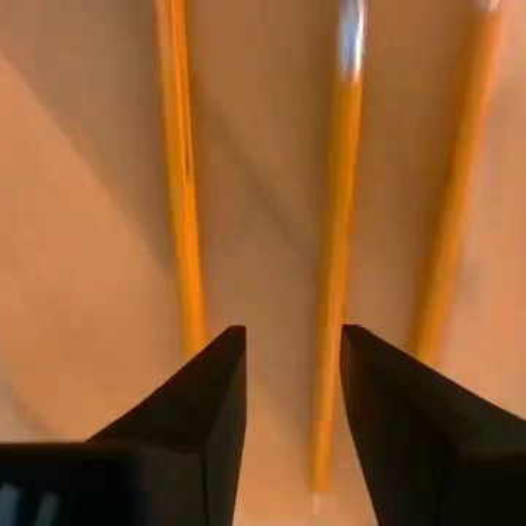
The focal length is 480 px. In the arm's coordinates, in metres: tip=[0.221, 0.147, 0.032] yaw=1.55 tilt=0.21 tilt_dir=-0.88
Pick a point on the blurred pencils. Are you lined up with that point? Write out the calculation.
Blurred pencils: pixel (338, 190)
Where the gripper would land: (305, 265)
Gap right in the picture ~ 0.007 m
Gap up in the picture ~ 0.024 m
Picture right, in the arm's axes = (cos(yaw), sin(yaw)) = (cos(1.55), sin(1.55)) = (0.021, 1.000)
Picture up, in the arm's axes = (-sin(yaw), cos(yaw)) = (-1.000, 0.021)
Move = gap right * picture right + gap up * picture up = 0.007 * (0.021, 1.000) + 0.024 * (-1.000, 0.021) = (-0.024, 0.008) m
Goal = tip + move = (0.221, 0.147) + (-0.024, 0.008) = (0.197, 0.155) m
Distance to move = sqrt((-0.024)**2 + 0.008**2) = 0.025 m
Lined up (within 0.02 m)? 0.025 >= 0.02, so no
